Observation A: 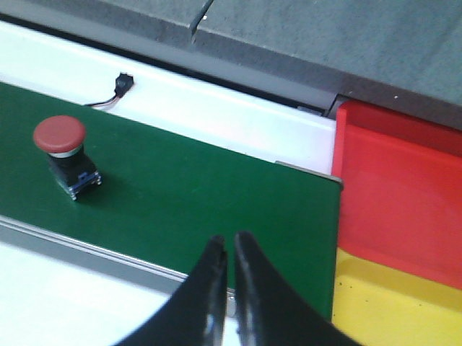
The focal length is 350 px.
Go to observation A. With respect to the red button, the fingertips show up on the right side of the frame.
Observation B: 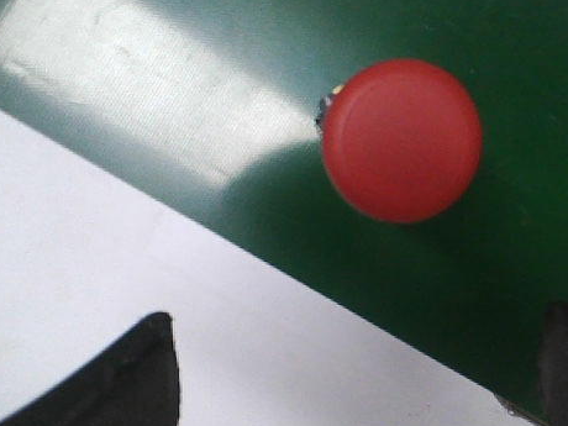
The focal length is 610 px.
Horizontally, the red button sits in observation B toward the right.
